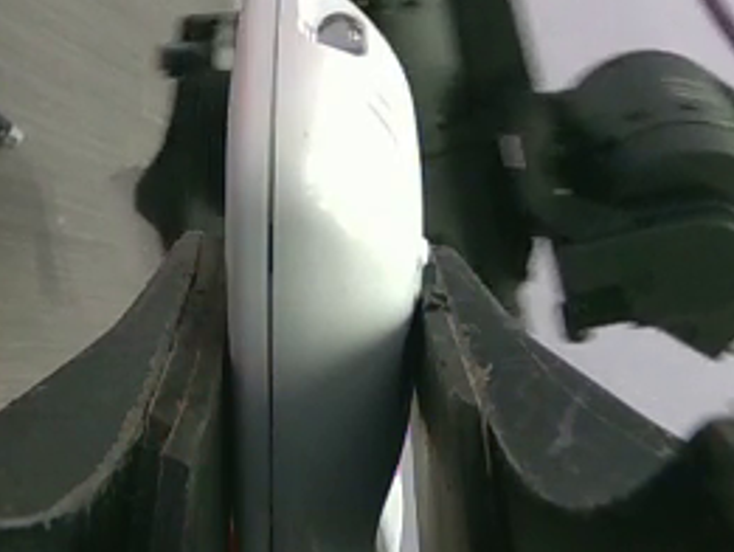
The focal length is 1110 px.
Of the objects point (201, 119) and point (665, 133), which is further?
point (201, 119)

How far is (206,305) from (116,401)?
32 millimetres

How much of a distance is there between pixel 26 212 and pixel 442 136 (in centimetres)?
24.6

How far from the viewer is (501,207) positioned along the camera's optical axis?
317mm

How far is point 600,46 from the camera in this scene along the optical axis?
87.1 centimetres

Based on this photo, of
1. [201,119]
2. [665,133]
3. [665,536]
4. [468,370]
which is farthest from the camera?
[201,119]

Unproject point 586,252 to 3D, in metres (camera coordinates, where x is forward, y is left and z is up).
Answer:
(0.293, -0.058, 0.007)

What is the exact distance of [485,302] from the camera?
121 millimetres

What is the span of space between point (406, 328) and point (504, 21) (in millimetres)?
177

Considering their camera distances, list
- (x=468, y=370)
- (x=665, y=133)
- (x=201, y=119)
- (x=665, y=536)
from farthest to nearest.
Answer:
(x=201, y=119), (x=665, y=133), (x=468, y=370), (x=665, y=536)

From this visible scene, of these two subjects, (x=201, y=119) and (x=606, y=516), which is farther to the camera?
(x=201, y=119)

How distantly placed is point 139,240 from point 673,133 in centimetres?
36.1

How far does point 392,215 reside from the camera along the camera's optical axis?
117 mm

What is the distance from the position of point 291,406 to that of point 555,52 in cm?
80.1

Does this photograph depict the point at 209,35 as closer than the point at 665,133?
No

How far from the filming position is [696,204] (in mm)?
293

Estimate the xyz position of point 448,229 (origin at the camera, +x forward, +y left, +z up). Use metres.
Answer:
(0.305, -0.022, 0.013)

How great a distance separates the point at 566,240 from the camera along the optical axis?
0.29m

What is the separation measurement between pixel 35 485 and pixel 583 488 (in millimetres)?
35

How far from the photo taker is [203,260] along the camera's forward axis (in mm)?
139

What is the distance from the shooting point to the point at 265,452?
0.12 meters

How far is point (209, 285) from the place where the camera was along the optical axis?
0.13 meters

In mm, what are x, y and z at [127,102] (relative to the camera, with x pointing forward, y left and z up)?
(627, 138, 100)
